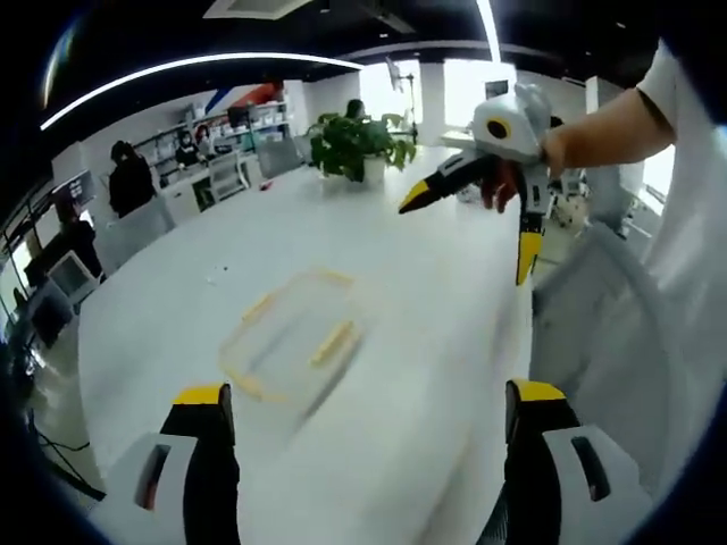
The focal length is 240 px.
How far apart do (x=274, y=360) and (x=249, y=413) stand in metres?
0.083

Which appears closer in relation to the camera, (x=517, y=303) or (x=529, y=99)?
(x=529, y=99)

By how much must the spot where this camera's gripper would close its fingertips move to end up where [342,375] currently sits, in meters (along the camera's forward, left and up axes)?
(0.145, 0.030, -0.071)

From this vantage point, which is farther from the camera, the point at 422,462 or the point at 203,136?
the point at 203,136

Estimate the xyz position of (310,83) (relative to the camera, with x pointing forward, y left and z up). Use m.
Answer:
(4.828, 1.572, 5.069)

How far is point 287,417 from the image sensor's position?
22.3 centimetres

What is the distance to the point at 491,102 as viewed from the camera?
0.170 m

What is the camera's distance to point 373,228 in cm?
56.3

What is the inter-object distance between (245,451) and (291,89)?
6.656 meters

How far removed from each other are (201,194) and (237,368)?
2779mm

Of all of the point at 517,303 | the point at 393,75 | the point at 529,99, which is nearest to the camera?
the point at 529,99

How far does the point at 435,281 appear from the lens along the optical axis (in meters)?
0.400

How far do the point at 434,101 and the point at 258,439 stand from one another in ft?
19.397

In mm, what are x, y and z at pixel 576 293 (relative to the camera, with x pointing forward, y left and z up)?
(255, -302, -29)

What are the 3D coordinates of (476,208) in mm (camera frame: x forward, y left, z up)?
(649, -317, 193)

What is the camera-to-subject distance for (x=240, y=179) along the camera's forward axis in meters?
2.470

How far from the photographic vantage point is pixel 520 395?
0.081 metres

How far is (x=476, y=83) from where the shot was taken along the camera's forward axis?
11.708 feet

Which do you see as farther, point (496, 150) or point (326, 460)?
point (496, 150)

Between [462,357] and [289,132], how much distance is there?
606.9 cm

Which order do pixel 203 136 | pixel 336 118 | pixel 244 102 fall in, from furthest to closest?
pixel 244 102 > pixel 203 136 > pixel 336 118

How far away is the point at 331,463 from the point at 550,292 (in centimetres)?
39.6

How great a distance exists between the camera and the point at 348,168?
76.6 cm

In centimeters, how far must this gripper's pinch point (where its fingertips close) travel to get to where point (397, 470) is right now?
15.1

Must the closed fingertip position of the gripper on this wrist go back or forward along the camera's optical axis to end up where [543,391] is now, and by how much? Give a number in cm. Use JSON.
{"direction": "back", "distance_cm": 4.9}

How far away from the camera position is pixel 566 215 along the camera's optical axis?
236.6cm

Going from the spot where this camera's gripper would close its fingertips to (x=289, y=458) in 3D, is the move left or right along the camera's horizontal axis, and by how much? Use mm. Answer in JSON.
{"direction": "left", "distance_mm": 80}
